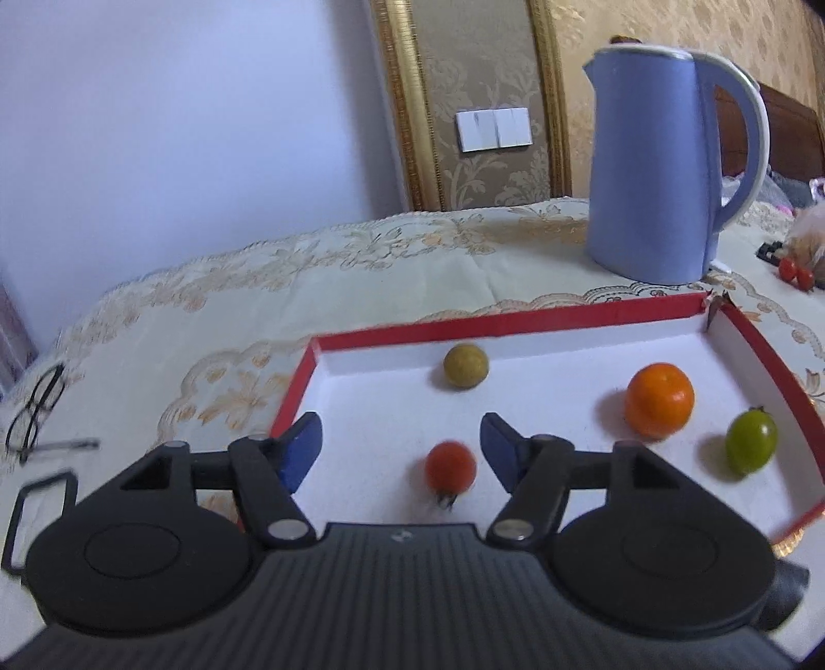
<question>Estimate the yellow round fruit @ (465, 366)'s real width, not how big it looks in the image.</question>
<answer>3.0cm</answer>
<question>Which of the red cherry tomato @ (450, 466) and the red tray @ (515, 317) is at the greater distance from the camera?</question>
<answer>The red tray</answer>
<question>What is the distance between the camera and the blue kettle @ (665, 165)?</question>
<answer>25.9cm</answer>
